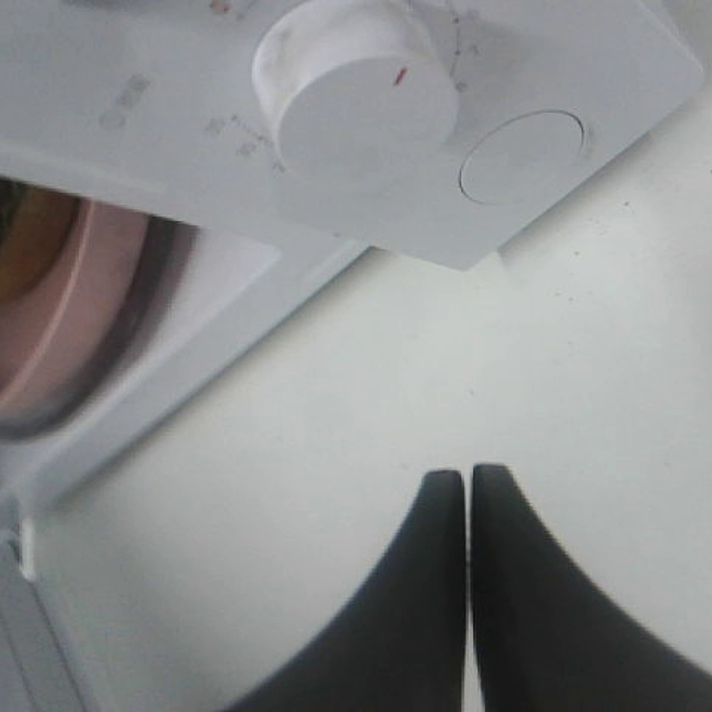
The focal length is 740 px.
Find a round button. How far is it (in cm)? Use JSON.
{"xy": [524, 156], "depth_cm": 18.6}
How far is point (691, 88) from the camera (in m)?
0.19
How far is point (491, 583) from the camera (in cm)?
9.1
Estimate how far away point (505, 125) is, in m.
0.17
